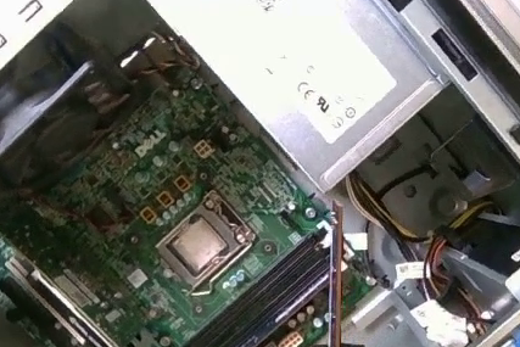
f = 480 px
**How far away does the CPU socket sit from the point where this was shot? No need to be exact. Answer in a sentence.**
That's 376 mm.

**How much jaw opening does the CPU socket require? No need to be exact. Tell me briefly.**
About 67 mm.

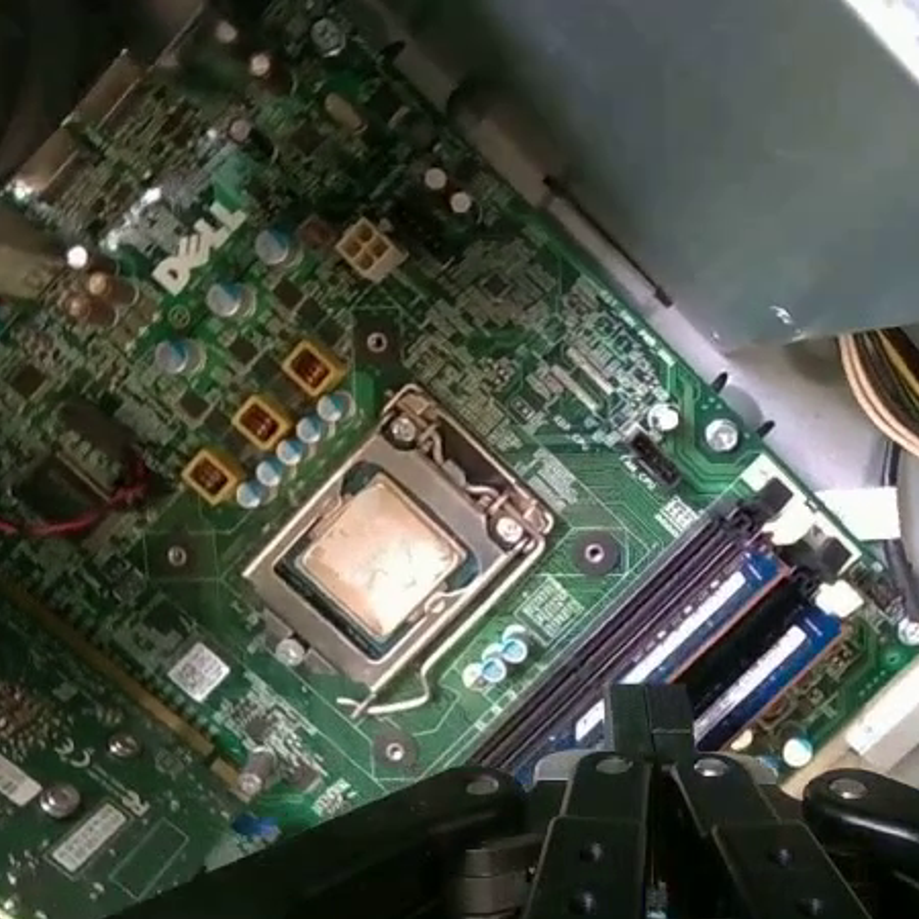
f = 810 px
**How far away does the processor socket at pixel <423, 529> sit from the point where this was shot? No need to be exact. Answer in a sentence.**
That's 199 mm.

**How much jaw opening does the processor socket at pixel <423, 529> require? No need to be exact. Tell me briefly.**
About 66 mm.

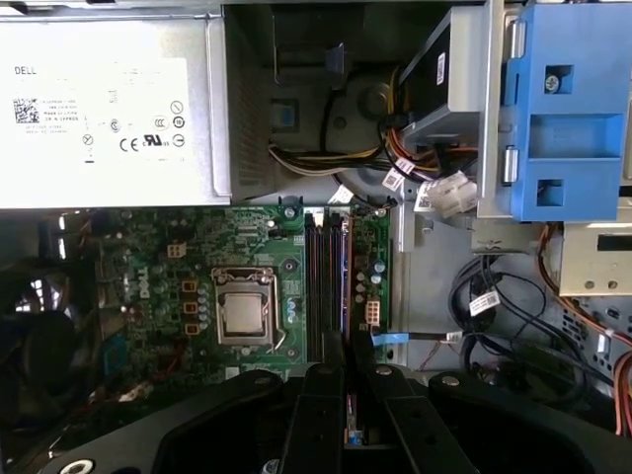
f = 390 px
**How far away does the square processor socket at pixel <247, 296> sit from the point where this was shot? No need to be exact. Answer in a sentence.**
That's 319 mm.

**How much jaw opening does the square processor socket at pixel <247, 296> require? No need to be exact. Tell me briefly.**
About 51 mm.

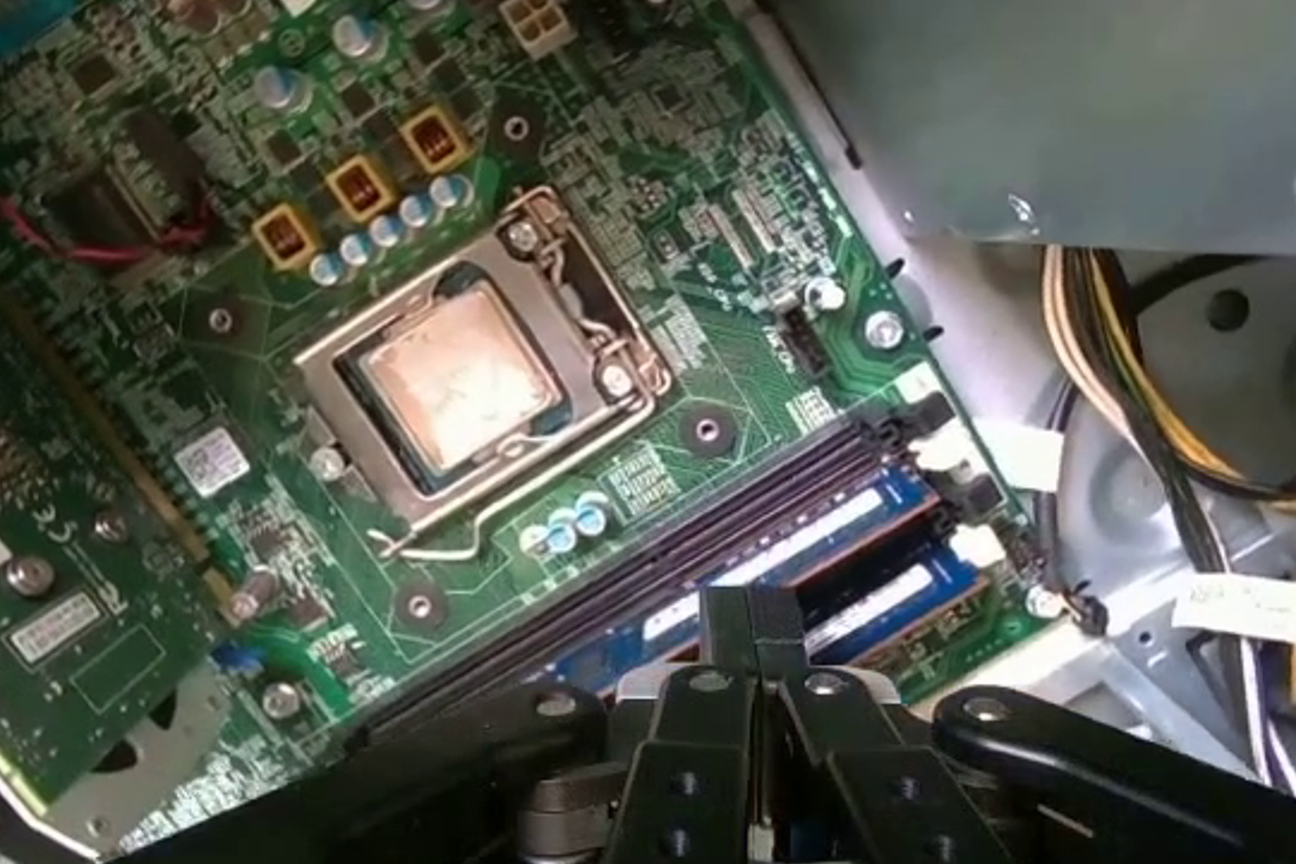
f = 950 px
**How far away does the processor socket at pixel <504, 364> sit from the point where this was shot? No need to be exact. Answer in a sentence.**
That's 197 mm.

